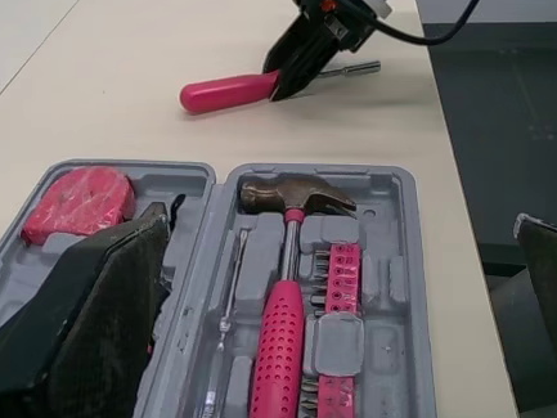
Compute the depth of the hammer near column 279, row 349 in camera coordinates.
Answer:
251 millimetres
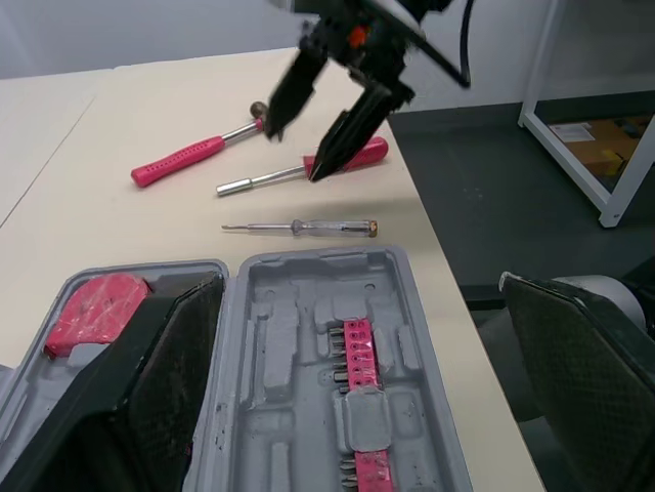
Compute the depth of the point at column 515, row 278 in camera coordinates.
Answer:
96 millimetres
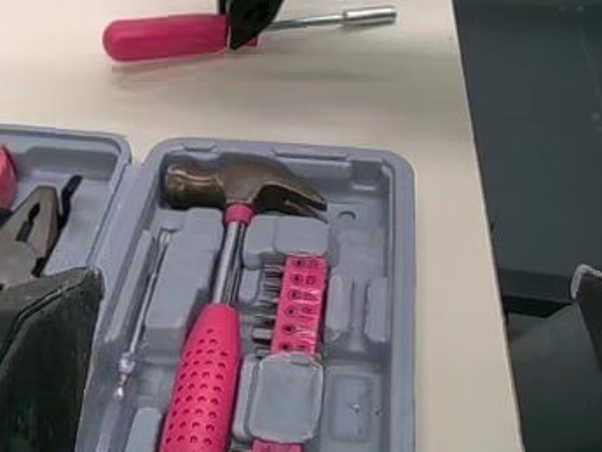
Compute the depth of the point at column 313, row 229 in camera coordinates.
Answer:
284 millimetres
